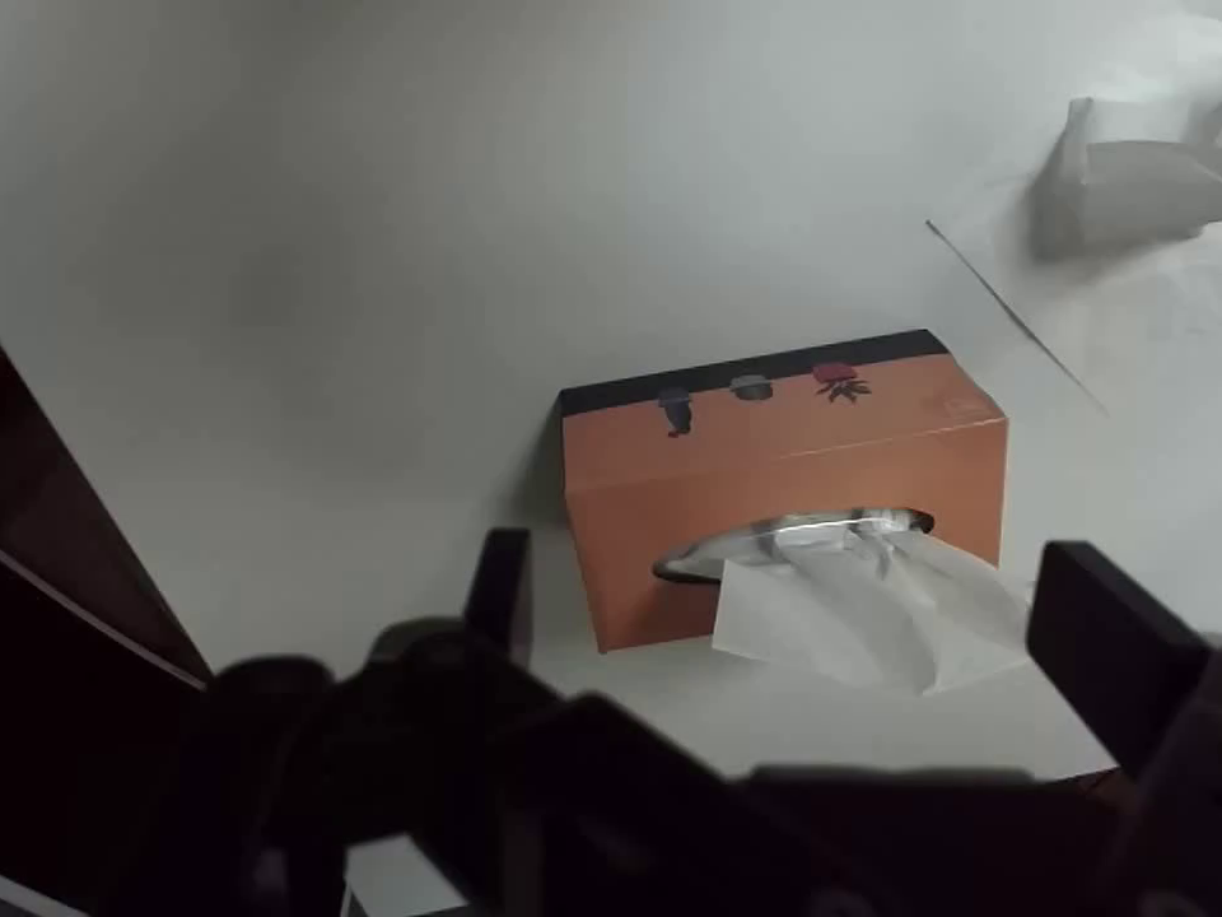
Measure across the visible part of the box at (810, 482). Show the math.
True size ≈ 23.3 cm
Edges: (569, 522), (1006, 450)
Size in the image = √((1006 - 569)² + (522 - 450)²) = 443 px
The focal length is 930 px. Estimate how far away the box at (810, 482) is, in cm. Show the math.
Depth = focal length × true size / size in the image = 930 × 23.3 / 443 = 48.9 cm
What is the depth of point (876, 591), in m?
0.458
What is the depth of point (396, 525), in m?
0.636
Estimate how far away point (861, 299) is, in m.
0.576
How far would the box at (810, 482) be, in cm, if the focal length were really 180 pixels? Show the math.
Depth = focal length × true size / size in the image = 180 × 23.3 / 443 = 9.5 cm
